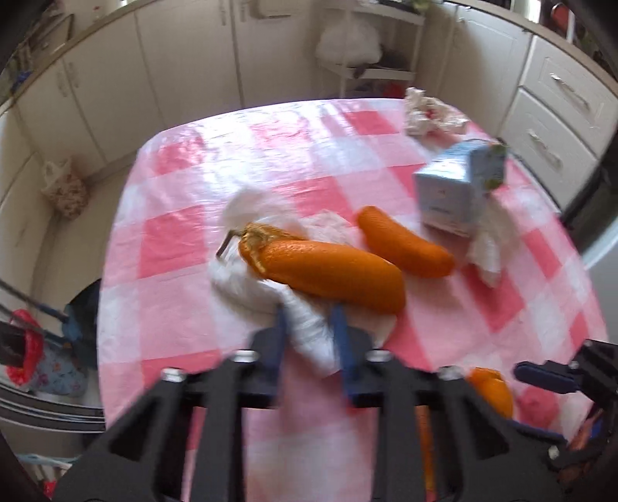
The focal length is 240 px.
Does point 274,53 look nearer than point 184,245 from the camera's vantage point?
No

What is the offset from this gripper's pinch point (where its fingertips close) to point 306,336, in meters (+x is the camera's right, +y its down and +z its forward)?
(-0.001, 0.006, -0.021)

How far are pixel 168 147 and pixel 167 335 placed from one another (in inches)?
8.26

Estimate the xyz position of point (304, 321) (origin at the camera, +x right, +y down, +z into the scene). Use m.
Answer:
(-0.002, 0.034, 0.112)

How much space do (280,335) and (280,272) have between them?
34 millimetres

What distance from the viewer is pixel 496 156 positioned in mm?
156

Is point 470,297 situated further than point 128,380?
Yes

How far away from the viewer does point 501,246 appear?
160 millimetres

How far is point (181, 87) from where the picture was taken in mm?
700

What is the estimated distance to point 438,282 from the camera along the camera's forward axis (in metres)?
0.143

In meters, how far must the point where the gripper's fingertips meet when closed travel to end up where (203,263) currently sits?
0.075

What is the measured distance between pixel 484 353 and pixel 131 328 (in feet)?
0.760

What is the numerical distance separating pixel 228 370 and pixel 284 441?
0.205ft

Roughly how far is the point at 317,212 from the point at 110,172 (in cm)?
126.0

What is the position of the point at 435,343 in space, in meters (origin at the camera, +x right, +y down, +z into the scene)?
(0.077, 0.056, 0.121)

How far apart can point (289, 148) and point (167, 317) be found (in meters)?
0.179

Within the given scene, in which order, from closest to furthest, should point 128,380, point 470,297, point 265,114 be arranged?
1. point 128,380
2. point 470,297
3. point 265,114

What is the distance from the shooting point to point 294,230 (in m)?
0.142

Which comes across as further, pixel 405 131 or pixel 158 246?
pixel 405 131

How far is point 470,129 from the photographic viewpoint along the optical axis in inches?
10.65

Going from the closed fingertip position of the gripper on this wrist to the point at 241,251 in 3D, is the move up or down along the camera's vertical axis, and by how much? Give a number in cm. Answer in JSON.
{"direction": "up", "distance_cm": 3.5}

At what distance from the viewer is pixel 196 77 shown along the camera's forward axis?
690 mm

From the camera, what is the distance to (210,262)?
0.147 metres

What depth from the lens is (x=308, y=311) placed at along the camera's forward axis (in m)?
0.114

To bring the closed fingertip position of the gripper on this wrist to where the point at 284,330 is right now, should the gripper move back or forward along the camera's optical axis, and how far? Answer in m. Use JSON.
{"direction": "back", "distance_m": 0.027}

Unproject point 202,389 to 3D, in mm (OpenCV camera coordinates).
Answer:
(-36, 47, 65)

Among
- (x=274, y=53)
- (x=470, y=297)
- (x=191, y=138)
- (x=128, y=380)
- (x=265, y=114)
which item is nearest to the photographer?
(x=128, y=380)
